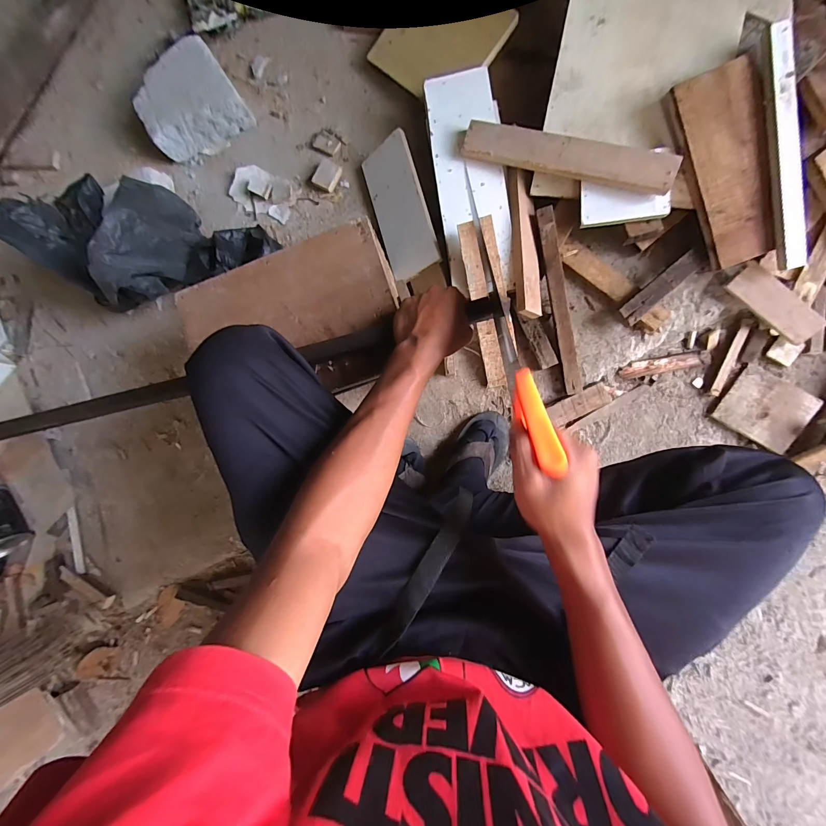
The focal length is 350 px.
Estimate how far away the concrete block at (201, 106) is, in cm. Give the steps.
Edges: (160, 56), (223, 150)
Real size ≈ 24.0 cm
Size in pixels = √((223 - 160)² + (150 - 56)²) = 113 px
Distance = focal length × real size / size in pixels = 350 × 24.0 / 113 = 74.3 cm
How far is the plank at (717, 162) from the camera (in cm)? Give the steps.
Edges: (705, 72), (760, 257)
Real size ≈ 30.7 cm
Size in pixels = √((760 - 705)² + (257 - 72)²) = 193 px
Distance = focal length × real size / size in pixels = 350 × 30.7 / 193 = 55.7 cm
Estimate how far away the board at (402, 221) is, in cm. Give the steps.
Edges: (381, 143), (425, 290)
Real size ≈ 29.1 cm
Size in pixels = √((425 - 381)² + (290 - 143)²) = 153 px
Distance = focal length × real size / size in pixels = 350 × 29.1 / 153 = 66.6 cm
